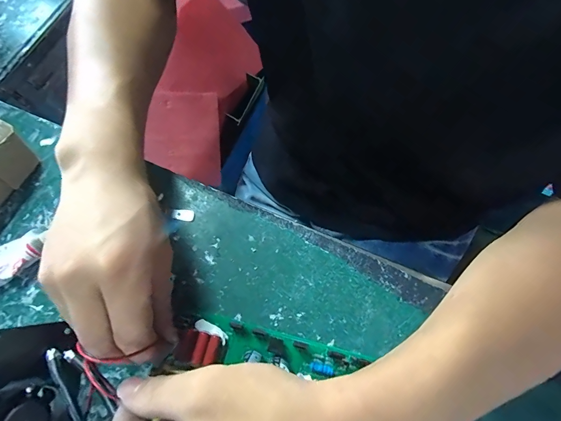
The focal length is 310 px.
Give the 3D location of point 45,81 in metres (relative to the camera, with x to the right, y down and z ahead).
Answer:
(-0.278, -0.153, 0.362)

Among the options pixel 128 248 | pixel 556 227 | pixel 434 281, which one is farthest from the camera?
pixel 434 281

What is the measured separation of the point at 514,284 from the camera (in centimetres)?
18.2

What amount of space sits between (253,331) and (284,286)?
41mm

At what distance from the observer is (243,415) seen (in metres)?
0.14

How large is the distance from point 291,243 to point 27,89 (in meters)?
0.35

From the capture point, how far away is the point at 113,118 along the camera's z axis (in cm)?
21.8

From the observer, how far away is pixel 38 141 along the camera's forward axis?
0.974ft

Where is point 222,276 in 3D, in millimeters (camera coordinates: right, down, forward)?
(-47, 54, 250)

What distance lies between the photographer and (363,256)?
0.26 m

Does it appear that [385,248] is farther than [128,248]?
Yes

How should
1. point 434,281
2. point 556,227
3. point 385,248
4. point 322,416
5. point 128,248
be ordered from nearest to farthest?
point 322,416 < point 128,248 < point 556,227 < point 434,281 < point 385,248

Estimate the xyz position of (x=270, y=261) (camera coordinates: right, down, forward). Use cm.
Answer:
(-0.8, 4.3, 25.5)

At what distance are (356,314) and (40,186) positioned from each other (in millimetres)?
299

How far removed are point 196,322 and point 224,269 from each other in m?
0.05

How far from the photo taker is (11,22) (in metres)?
0.34

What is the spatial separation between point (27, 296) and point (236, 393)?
20.7 cm

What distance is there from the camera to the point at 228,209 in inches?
10.71

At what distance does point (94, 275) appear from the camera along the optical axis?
0.16m

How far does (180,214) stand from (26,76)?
0.842 feet

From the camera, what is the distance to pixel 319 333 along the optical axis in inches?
9.23

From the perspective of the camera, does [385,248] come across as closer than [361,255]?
No

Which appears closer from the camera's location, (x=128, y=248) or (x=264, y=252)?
(x=128, y=248)
